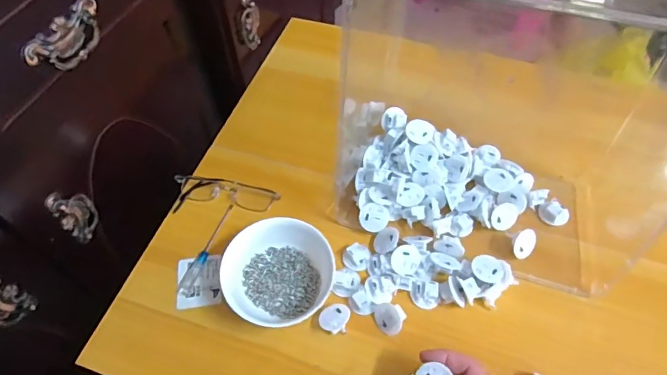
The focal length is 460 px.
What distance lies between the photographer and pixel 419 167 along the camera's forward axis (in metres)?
0.544

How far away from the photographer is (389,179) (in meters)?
0.529

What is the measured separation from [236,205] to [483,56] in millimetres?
331

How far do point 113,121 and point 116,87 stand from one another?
0.040 m

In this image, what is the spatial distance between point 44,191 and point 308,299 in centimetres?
29.2

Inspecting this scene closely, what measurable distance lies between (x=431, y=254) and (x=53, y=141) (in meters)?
0.405

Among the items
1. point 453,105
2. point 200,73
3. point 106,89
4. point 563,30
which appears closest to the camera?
point 563,30

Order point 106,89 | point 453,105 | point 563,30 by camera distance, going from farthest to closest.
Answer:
point 453,105 > point 106,89 > point 563,30

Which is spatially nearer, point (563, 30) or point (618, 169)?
point (563, 30)

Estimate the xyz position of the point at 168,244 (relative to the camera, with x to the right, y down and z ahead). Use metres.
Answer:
(-0.190, 0.066, 0.533)

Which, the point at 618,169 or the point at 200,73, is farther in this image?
the point at 200,73

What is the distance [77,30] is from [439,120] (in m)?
0.409

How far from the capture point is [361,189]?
0.538m

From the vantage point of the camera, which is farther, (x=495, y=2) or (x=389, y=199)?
(x=389, y=199)

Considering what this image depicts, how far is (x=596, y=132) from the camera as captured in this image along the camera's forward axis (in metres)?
0.509

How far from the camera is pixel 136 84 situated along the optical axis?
0.552 m

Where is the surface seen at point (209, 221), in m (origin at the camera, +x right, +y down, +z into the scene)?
(-0.148, 0.040, 0.550)

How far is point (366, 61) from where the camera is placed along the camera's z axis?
0.536 meters

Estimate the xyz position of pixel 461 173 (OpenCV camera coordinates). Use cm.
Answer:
(15.1, -1.7, 54.5)

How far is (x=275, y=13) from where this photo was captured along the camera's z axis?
0.742m

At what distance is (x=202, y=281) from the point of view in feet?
1.665

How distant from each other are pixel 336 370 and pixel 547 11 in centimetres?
40.2

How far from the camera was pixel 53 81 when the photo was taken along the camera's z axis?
0.434 m
